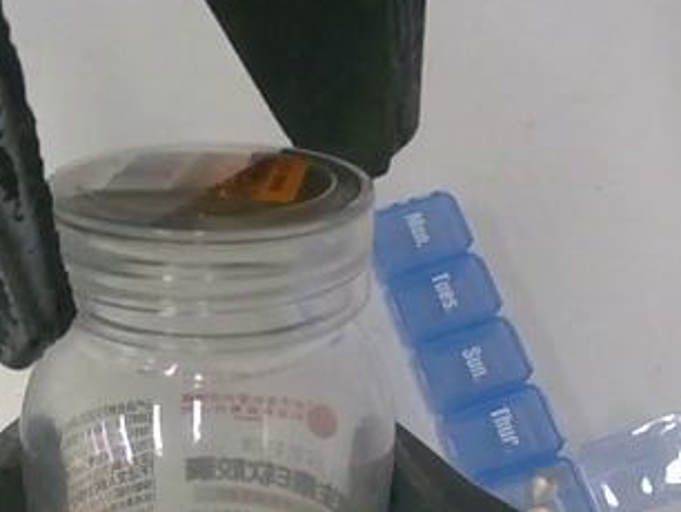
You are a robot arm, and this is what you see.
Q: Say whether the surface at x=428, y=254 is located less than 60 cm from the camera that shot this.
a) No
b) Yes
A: b
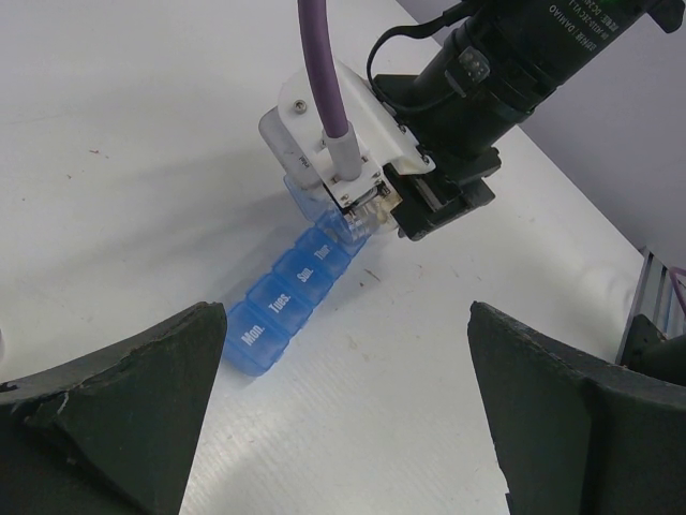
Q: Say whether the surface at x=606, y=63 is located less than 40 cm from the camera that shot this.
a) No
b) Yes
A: a
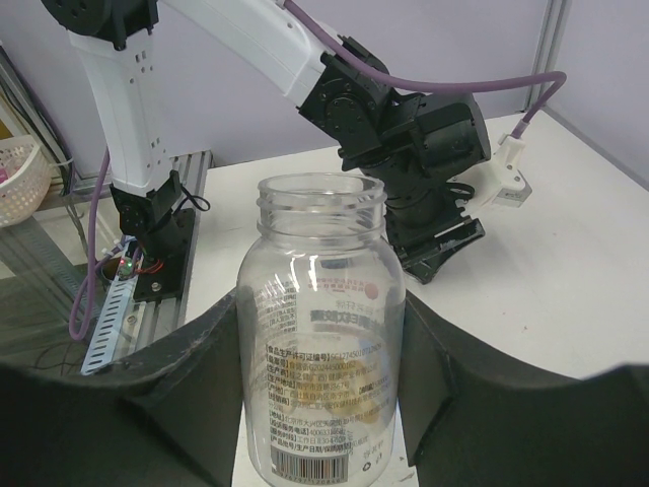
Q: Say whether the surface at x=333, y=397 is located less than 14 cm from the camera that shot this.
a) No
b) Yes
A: b
